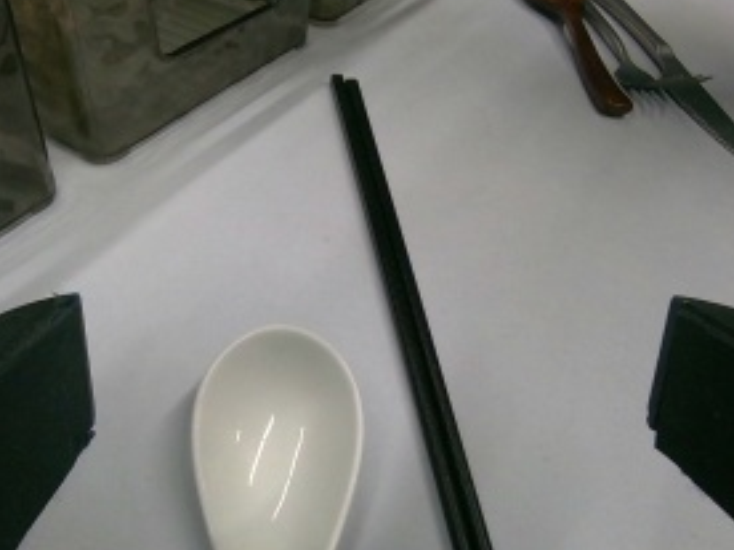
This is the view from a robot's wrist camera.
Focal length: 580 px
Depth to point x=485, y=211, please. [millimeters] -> 238
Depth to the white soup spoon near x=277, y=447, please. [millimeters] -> 141
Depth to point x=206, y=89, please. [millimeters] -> 250
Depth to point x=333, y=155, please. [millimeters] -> 247
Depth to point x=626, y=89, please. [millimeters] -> 328
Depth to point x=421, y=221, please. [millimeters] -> 227
